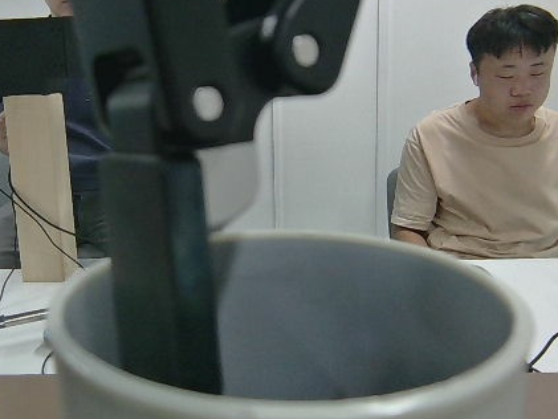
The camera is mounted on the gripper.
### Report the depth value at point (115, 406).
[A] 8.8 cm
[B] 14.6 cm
[A]

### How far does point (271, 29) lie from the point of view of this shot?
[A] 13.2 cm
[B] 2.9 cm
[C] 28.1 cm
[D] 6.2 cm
[A]

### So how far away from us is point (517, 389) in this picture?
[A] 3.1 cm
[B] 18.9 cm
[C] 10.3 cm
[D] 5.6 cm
[C]

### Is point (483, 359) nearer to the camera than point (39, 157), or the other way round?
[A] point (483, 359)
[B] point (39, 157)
[A]

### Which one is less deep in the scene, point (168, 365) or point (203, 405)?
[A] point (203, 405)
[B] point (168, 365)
[A]

